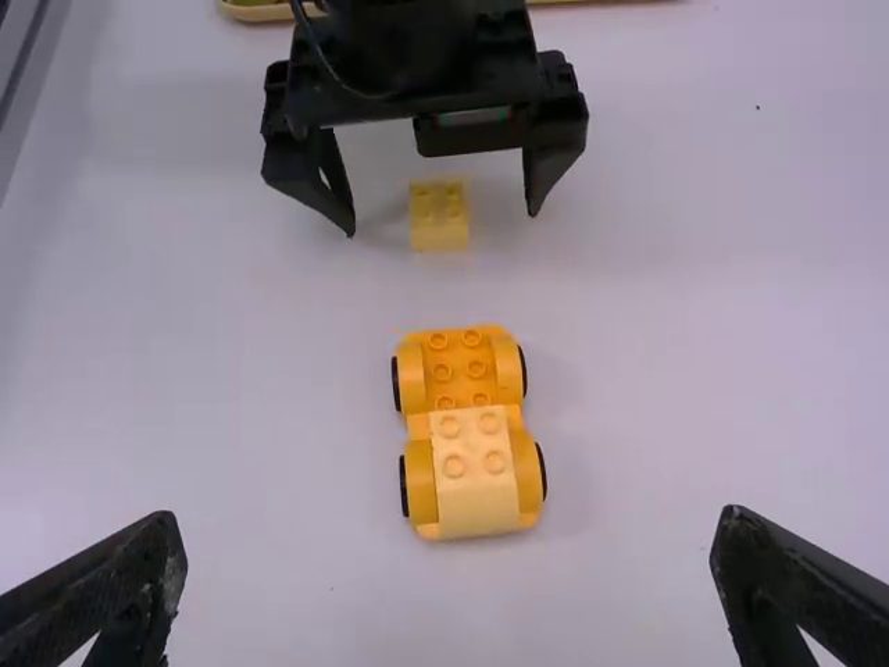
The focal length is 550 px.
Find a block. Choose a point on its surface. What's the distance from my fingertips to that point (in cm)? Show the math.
Where the fingertips would meet: pixel (450, 539), depth: about 9.5 cm
Block: pixel (439, 214), depth: about 29.5 cm
Ahead = object depth - fingertip depth = 29.5 - 9.5 = 20.0 cm
Right of the fingertips: about -0.4 cm
Down from the fingertips: about -10.3 cm
Distance = sqrt(ahead^2 + right^2 + down^2) = sqrt(20.0^2 + (-0.4)^2 + (-10.3)^2) = 22.5 cm
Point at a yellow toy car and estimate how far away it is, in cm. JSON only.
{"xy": [474, 473], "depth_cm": 21.2}
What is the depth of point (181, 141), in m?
0.34
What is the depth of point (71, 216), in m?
0.32
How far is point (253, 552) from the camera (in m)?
0.23
